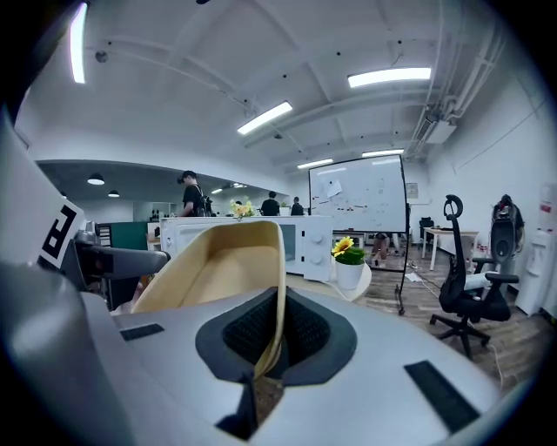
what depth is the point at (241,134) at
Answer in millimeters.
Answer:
3441mm
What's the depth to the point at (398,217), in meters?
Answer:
1.157m
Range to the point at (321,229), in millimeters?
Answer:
448mm
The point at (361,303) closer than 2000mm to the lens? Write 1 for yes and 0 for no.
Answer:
1
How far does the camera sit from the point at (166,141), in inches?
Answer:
81.8in
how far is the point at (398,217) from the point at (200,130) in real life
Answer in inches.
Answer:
168.0in
